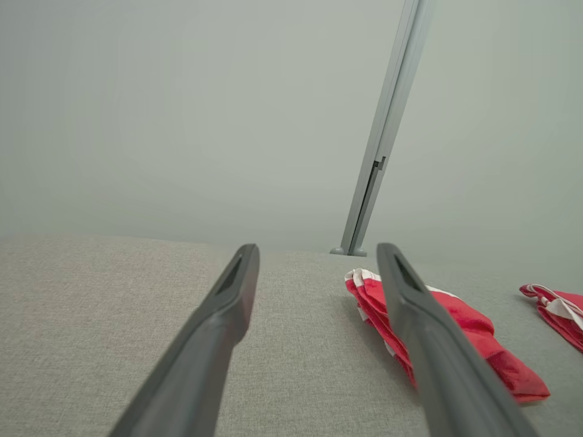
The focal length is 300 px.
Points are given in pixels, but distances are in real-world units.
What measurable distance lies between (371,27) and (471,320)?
0.611 meters

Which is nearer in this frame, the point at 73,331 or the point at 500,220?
the point at 73,331

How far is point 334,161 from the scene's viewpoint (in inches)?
28.46

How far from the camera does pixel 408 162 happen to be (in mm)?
753

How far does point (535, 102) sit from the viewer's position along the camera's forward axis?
2.327 ft

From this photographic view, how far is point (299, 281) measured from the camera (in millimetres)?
398

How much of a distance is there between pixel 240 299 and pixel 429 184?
80.6cm

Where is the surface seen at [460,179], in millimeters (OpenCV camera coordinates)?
(464, -108, 778)

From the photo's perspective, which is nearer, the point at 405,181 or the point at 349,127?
the point at 349,127

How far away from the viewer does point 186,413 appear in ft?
0.171

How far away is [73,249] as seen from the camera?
0.412 meters

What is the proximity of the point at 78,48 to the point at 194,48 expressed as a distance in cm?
20.5

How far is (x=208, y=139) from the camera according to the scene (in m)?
0.673

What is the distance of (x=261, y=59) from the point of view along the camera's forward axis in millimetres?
626

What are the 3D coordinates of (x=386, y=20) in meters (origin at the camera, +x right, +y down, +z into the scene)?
(0.201, -0.421, 0.621)

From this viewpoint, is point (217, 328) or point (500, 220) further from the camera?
point (500, 220)

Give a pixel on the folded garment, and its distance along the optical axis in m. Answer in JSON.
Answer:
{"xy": [477, 328], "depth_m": 0.305}

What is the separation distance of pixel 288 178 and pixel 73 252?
44.3 cm
